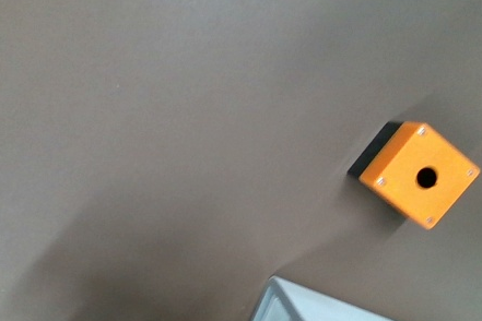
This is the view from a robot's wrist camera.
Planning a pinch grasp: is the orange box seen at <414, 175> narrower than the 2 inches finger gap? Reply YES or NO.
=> NO.
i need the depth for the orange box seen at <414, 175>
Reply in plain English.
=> I'd estimate 15.5 inches.
